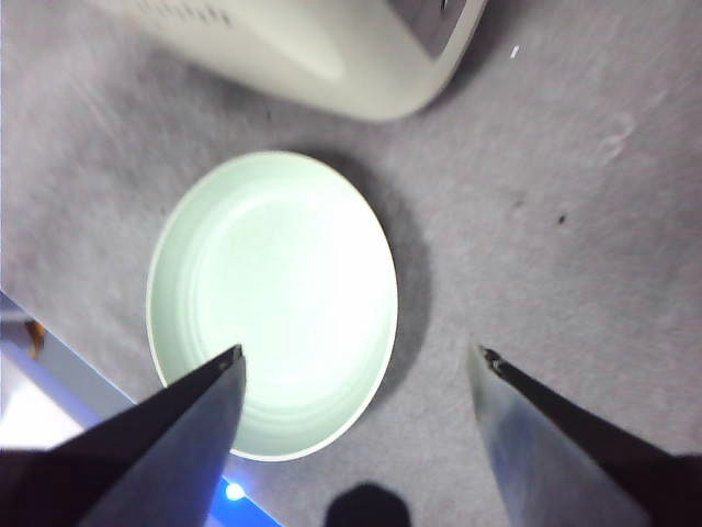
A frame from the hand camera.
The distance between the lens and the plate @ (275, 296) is 13.7 inches.
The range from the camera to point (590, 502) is 3.1 inches.
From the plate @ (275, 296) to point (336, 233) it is 2.6 inches.
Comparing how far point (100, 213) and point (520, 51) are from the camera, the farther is point (100, 213).
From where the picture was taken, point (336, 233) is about 12.9 inches away.
